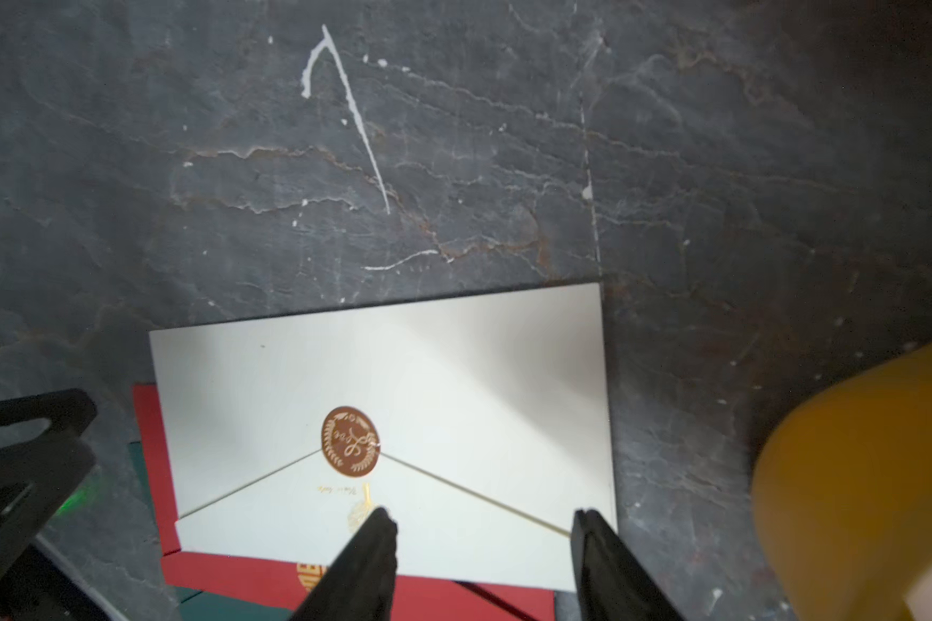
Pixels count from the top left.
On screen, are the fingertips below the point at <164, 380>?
yes
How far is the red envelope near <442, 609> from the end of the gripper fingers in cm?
10.0
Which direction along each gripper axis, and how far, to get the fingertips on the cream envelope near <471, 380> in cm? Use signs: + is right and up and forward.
(-0.8, 0.5, 5.4)
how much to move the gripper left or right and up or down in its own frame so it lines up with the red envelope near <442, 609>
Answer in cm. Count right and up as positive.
(-2.2, -9.3)
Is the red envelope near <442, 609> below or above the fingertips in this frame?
below
